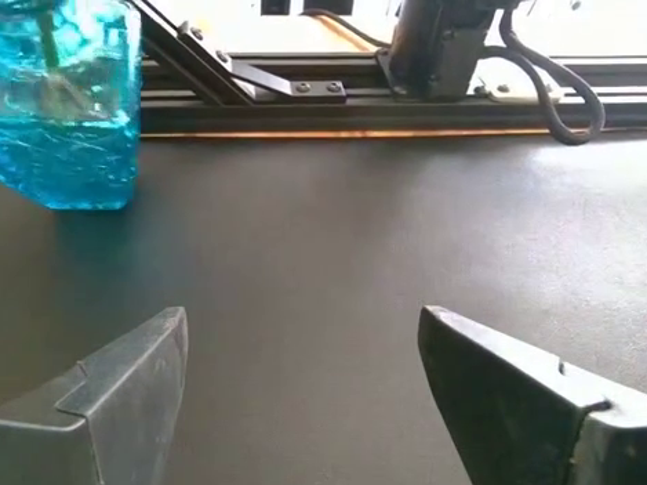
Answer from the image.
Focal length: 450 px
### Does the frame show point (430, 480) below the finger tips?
Yes.

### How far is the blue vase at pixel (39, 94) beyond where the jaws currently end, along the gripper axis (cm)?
Around 9.3 centimeters forward.

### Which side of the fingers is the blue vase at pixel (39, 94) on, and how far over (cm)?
Approximately 10.3 centimeters to the left.

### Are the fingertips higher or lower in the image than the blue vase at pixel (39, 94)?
In the image, the fingertips appear lower than the blue vase at pixel (39, 94).

